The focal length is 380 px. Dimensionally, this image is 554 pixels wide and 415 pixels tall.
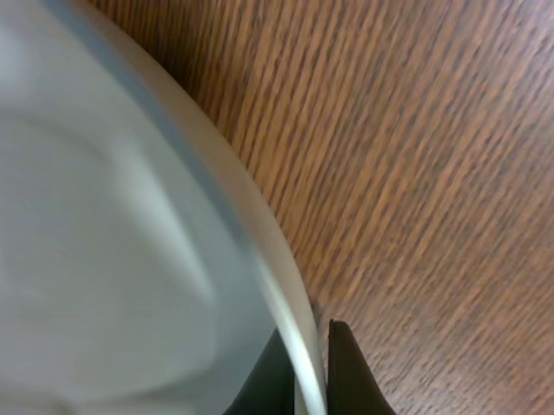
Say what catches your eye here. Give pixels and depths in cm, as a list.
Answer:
- pale bowl (76, 231): 11.2 cm

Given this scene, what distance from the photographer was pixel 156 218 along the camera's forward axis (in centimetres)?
10.2

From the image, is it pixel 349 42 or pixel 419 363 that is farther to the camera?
pixel 419 363

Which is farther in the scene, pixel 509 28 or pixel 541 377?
pixel 541 377

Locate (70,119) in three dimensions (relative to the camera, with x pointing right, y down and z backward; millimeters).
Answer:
(-52, -22, -97)

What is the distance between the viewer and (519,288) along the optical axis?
91mm

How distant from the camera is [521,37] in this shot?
71 millimetres

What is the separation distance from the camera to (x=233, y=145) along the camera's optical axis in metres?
0.093

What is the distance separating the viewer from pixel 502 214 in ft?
0.279

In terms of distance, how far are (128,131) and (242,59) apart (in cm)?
3.4

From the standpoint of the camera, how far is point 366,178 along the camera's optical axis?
0.291 feet

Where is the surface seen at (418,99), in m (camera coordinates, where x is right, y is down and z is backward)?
(0.031, -0.024, -0.080)

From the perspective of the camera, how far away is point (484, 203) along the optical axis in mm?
85

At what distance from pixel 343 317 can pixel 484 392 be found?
4.8 cm

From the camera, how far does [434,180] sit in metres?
0.085
